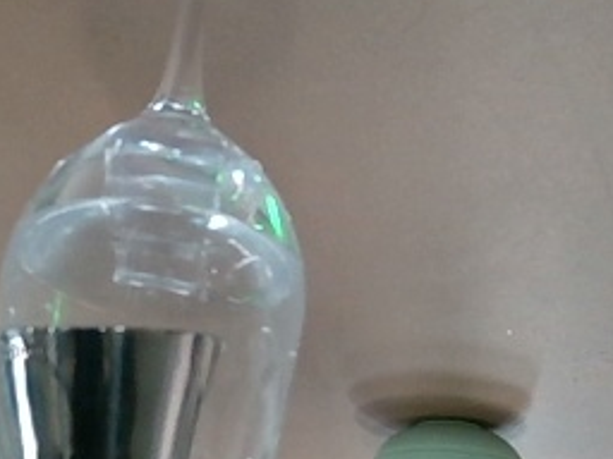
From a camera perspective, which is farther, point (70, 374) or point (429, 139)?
point (429, 139)

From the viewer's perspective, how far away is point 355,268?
1.754ft

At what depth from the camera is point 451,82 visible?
381 mm

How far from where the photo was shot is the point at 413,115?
403 millimetres

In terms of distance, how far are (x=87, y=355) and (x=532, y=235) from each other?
1.279ft

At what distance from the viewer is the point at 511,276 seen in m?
0.530

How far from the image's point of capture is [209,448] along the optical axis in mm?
204

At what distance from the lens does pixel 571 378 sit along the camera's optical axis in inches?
26.16

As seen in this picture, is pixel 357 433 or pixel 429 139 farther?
pixel 357 433

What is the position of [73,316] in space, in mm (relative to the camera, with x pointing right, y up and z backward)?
(-56, -21, -217)

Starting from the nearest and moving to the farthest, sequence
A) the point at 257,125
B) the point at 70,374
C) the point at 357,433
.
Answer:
the point at 70,374
the point at 257,125
the point at 357,433

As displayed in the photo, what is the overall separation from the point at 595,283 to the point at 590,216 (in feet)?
0.247

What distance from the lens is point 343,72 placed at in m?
0.379

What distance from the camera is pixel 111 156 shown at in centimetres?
22.1

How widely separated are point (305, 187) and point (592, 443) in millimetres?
460

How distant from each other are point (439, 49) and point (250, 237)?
17.3 centimetres

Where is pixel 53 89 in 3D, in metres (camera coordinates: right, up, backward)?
(-0.108, 0.060, -0.394)

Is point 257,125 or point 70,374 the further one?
point 257,125

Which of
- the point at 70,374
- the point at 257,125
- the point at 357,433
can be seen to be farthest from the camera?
the point at 357,433

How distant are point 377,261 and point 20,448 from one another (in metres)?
0.402

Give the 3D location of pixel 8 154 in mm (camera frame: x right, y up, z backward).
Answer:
(-146, 38, -444)

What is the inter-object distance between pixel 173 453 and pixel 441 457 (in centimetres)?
62.9

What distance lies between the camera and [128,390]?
0.128m
